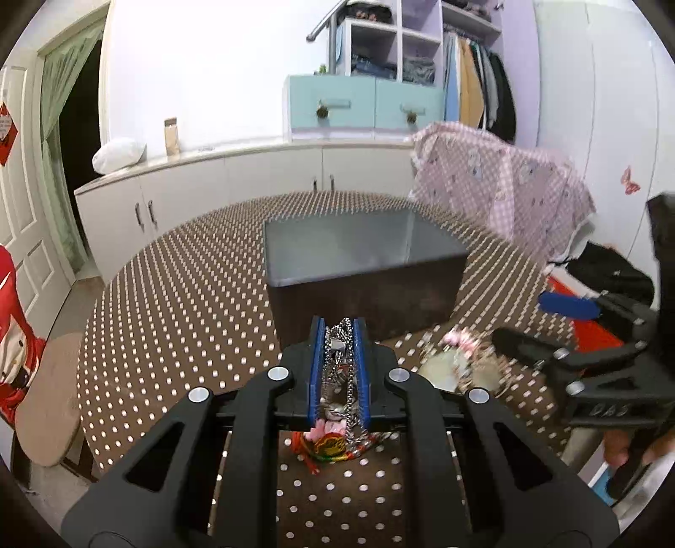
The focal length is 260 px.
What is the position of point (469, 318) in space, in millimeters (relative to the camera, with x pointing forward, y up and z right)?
(205, -51, 114)

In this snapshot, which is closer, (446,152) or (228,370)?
(228,370)

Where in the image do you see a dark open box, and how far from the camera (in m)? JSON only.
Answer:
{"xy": [359, 261], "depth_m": 0.157}

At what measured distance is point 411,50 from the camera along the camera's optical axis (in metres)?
1.013

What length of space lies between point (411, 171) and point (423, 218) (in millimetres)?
945

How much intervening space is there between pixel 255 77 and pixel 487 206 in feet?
4.096

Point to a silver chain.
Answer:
[343, 371]

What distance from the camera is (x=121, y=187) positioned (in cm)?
74.4

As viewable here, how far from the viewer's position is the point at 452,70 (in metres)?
0.917

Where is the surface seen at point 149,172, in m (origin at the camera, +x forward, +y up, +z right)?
(0.767, 0.340, -0.735)

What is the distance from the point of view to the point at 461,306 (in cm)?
21.9

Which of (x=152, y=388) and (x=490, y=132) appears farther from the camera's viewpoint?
(x=490, y=132)

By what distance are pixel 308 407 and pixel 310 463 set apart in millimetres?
76

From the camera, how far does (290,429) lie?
65mm

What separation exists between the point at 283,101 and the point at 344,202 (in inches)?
35.96

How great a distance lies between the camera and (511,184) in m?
0.666

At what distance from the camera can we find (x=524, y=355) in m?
0.102

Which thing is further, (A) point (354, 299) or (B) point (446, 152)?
(B) point (446, 152)

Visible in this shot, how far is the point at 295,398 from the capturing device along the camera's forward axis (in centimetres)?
7.1
